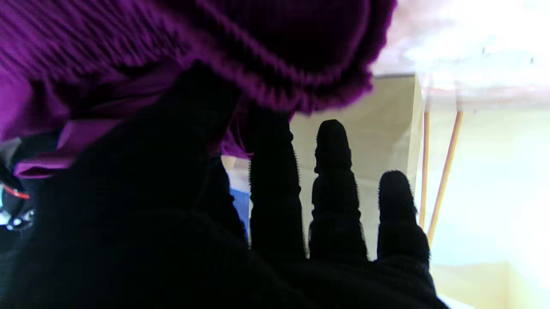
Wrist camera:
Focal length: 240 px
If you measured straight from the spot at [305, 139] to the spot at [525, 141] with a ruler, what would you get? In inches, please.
roughly 20.1 in

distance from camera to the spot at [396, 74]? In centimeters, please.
Somewhere near 23.8 cm.

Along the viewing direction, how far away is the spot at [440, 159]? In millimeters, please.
Approximately 561 mm.

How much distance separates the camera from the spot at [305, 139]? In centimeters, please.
Estimated at 28.9 cm.

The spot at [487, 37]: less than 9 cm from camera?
No.

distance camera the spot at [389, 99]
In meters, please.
It's roughly 0.236 m from the lens.

